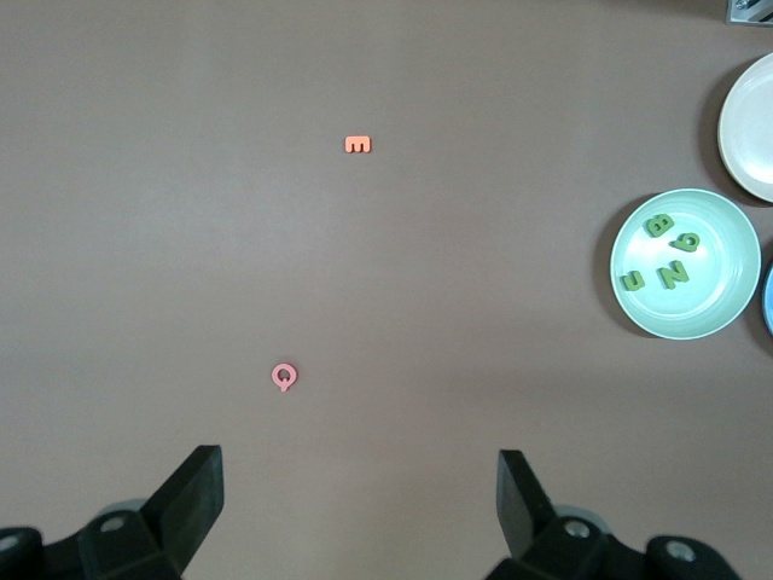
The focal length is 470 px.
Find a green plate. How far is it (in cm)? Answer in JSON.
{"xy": [685, 265], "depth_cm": 63.1}
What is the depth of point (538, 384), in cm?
64.9
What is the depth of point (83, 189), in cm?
63.1
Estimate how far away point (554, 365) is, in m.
0.647
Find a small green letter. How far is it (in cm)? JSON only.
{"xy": [661, 222], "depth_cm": 62.1}
